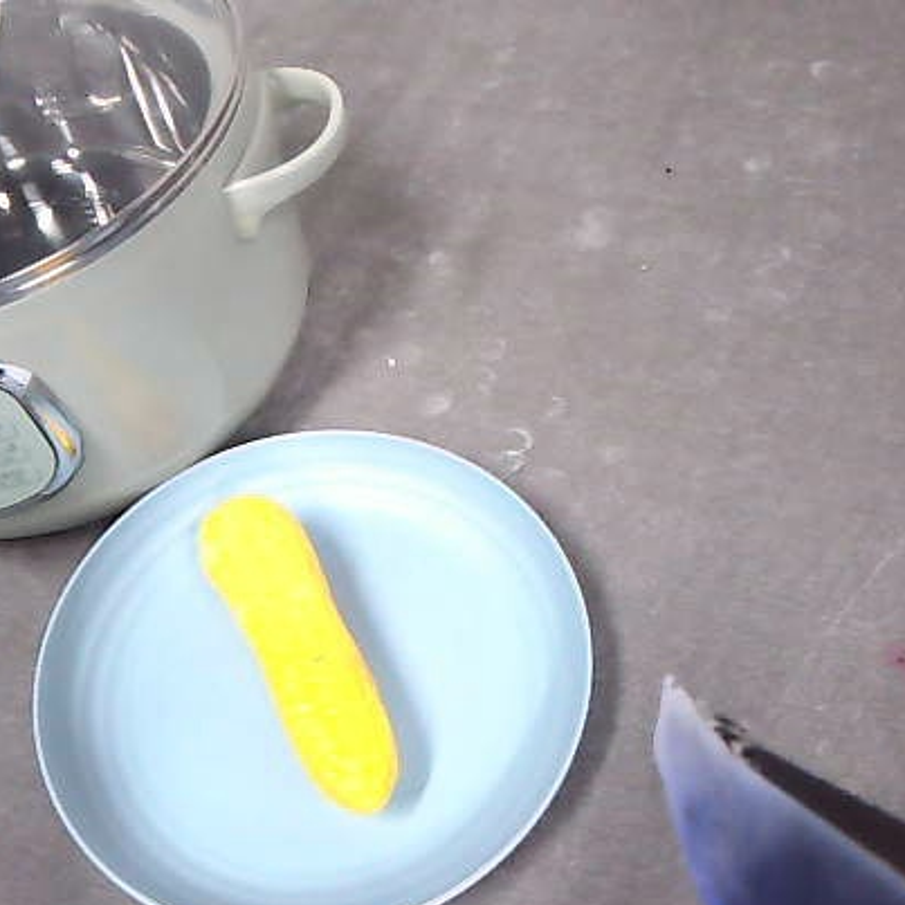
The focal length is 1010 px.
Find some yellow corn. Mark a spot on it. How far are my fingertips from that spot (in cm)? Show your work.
Where the fingertips would meet: pixel (317, 730), depth ≈ 13.4 cm
Yellow corn: pixel (259, 555), depth ≈ 36.8 cm
Ahead = object depth - fingertip depth = 36.8 - 13.4 = 23.4 cm
Right of the fingertips ≈ -2.1 cm
Down from the fingertips ≈ -1.9 cm
Straight-line distance = √(ahead² + right² + down²) = √(23.4² + (-2.1)² + (-1.9)²) = 23.6 cm
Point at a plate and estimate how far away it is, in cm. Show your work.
Pixel: (178, 784)
Edges: (34, 687), (589, 687)
Apparent span = 589 - 34 = 555 px
Actual span ≈ 19.7 cm
Distance from the camera = focal length × actual span / apparent span = 1010 × 19.7 / 555 = 35.9 cm
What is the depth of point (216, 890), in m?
0.332
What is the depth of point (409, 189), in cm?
53.4
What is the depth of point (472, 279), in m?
0.489
